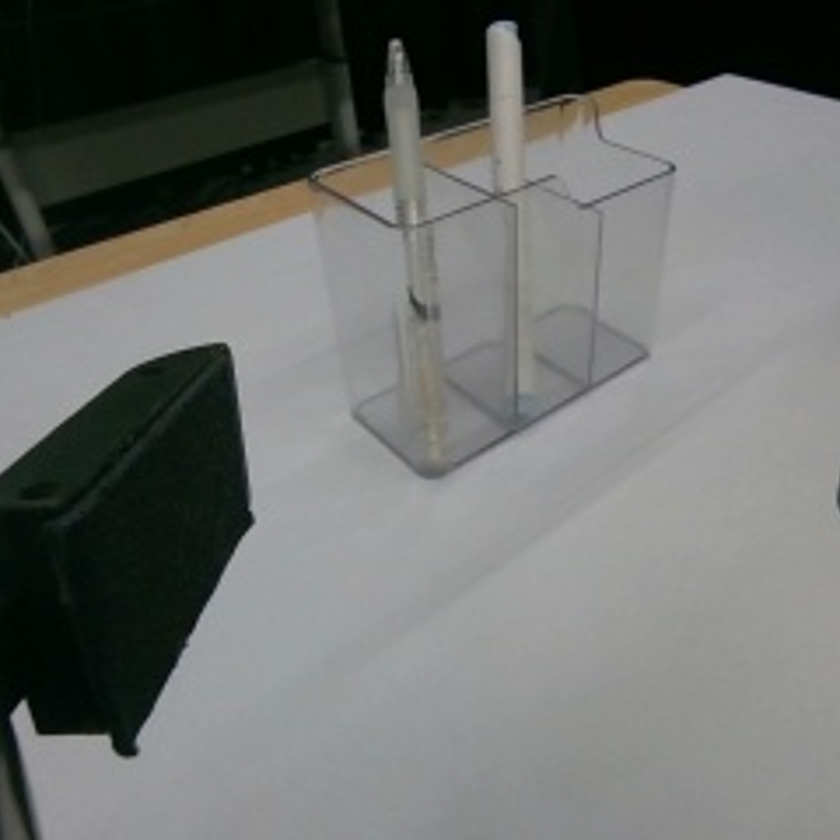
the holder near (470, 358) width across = 0.135 m
